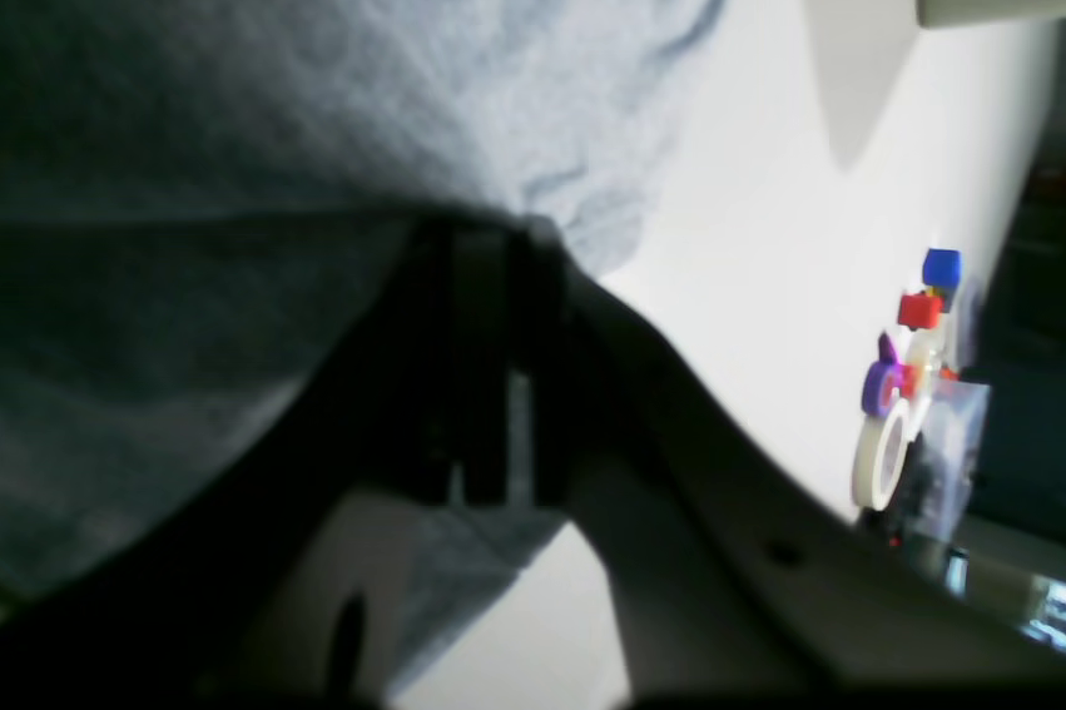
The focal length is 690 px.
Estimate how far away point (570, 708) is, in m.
0.33
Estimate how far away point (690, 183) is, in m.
0.30
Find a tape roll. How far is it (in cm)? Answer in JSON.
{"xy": [884, 436], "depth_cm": 67.3}
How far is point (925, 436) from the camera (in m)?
0.79
